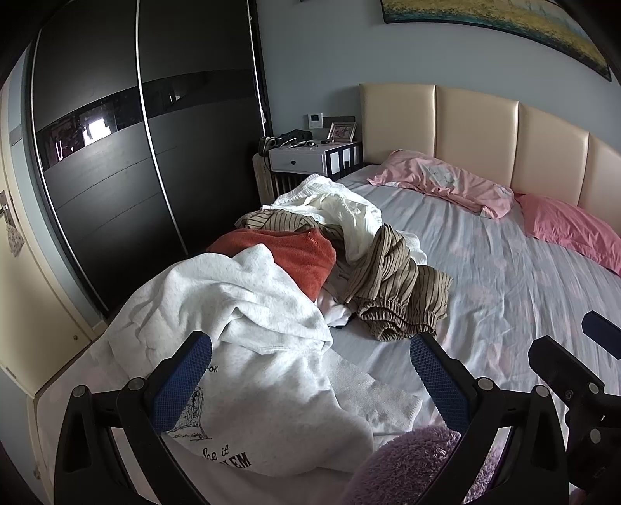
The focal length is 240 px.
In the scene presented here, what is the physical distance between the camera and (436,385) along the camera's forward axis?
0.08 metres

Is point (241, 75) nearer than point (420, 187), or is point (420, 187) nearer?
point (420, 187)

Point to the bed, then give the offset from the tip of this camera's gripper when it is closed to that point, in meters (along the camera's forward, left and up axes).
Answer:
(504, 272), offset (0.346, -0.516, 0.006)

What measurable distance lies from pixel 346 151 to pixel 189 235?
1135 mm

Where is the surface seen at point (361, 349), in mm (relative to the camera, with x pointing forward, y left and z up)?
(377, -87, -148)

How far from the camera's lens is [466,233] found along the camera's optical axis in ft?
2.10

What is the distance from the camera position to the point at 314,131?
1.55 metres

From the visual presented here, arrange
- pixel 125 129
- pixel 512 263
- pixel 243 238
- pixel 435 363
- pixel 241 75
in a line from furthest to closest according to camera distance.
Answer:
pixel 241 75, pixel 125 129, pixel 512 263, pixel 243 238, pixel 435 363

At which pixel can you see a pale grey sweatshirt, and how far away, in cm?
[248, 310], 28.3 cm

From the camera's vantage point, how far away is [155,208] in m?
1.21

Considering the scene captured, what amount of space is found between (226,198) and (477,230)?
1.55m

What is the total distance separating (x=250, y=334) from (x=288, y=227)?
25.6 cm

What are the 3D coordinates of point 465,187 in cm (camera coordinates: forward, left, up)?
(84.7, -68.1, 32.1)

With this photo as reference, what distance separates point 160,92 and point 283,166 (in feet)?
3.13

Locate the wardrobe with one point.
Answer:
(116,155)

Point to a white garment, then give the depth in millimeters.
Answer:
(333,209), 556 millimeters

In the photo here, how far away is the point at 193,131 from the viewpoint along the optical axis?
1.23 meters

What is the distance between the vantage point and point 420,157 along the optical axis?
101.8 centimetres

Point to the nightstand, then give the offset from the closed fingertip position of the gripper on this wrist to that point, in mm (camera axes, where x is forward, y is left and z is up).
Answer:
(310, 155), offset (1088, -4, 614)

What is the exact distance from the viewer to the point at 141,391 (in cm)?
6.0

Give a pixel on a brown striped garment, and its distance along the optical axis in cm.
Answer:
(392, 287), 39.2 cm

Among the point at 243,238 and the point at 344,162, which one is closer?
the point at 243,238

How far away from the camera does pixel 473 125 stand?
838 millimetres
